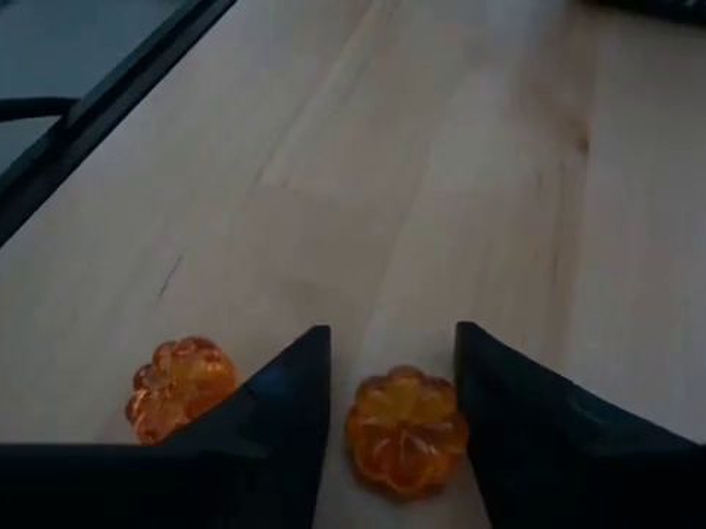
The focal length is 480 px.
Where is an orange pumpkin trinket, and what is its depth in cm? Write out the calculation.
Pixel: (406, 425)
Endpoints: (351, 409), (461, 454)
Size in pixels = √((461 - 351)² + (454 - 409)²) = 119 px
Actual size ≈ 2.3 cm
Depth = focal length · actual size / size in pixels = 480 · 2.3 / 119 = 9.3 cm
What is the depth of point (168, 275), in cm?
10.5
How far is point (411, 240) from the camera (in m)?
0.111
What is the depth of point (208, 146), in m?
0.126
